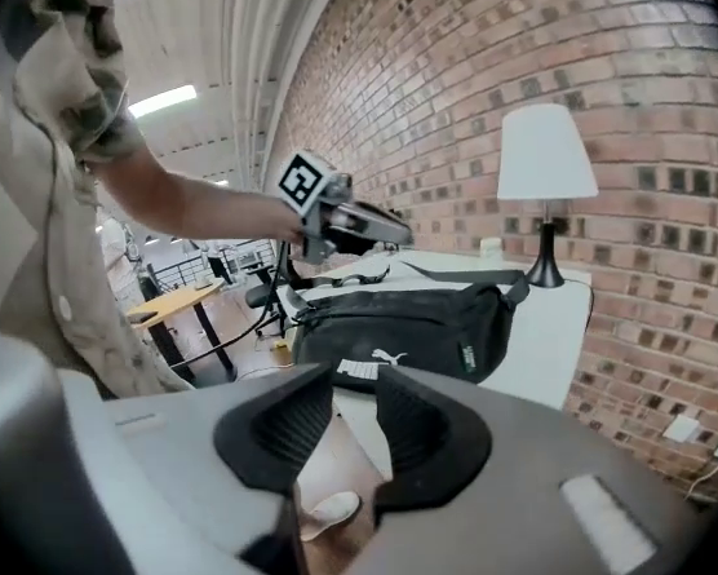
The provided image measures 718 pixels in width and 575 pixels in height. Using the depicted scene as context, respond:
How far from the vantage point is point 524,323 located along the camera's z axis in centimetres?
27.2

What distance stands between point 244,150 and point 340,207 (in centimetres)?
409.1

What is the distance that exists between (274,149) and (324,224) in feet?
10.999

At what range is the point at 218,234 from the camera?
0.809 ft

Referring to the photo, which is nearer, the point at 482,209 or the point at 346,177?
the point at 346,177

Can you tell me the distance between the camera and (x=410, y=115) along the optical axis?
57.0 centimetres

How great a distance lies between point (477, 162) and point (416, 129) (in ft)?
0.914

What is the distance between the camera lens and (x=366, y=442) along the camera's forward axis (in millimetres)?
183

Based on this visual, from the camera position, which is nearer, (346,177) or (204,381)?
(346,177)

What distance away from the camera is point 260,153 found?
3121mm

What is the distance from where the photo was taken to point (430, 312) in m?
0.300

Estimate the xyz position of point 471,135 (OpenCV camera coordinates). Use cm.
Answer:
(34.4, -44.9, 43.8)

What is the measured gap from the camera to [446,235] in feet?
2.259

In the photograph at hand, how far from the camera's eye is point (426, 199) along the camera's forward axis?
2.276 feet

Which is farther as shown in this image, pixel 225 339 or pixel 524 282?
pixel 225 339

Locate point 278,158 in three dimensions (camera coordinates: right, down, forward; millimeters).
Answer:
(-1218, -1928, 2438)

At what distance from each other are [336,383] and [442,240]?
0.661m

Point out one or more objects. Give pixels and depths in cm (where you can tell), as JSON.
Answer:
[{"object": "lamp", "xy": [545, 158]}, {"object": "brick wall", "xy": [677, 243]}, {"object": "black bag", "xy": [417, 322], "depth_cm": 28.9}, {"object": "white table", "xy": [554, 334]}]
